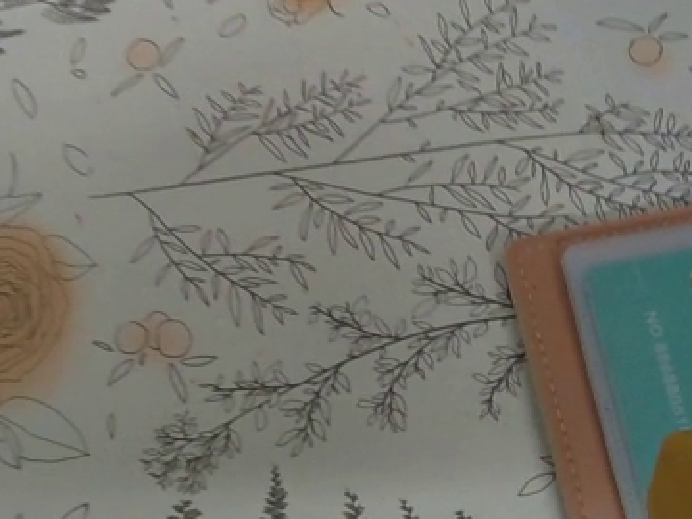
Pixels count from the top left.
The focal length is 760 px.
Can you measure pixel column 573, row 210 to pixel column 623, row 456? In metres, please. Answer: About 0.06m.
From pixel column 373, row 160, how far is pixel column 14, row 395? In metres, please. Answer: About 0.11m.
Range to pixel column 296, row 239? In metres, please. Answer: About 0.19m.
